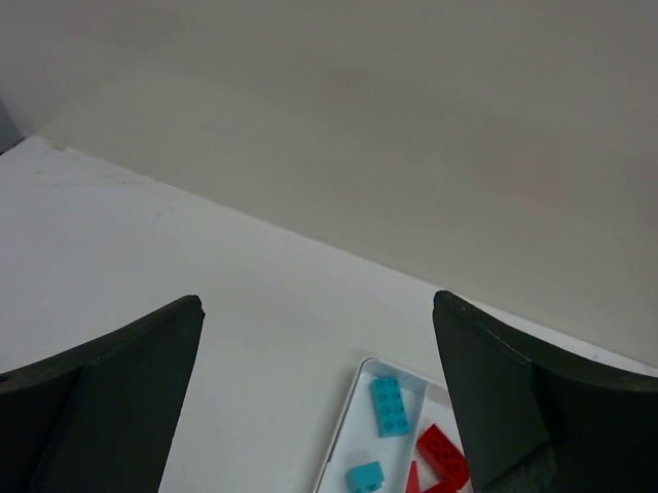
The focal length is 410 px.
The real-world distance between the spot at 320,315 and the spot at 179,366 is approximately four hundred thirty-nine millimetres.
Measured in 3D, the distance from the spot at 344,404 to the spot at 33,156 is six hundred thirty-seven millimetres.
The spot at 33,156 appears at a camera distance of six hundred sixty-one millimetres.
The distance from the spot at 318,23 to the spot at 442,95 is one hundred forty-one millimetres.
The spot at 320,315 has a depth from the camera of five hundred sixty millimetres.
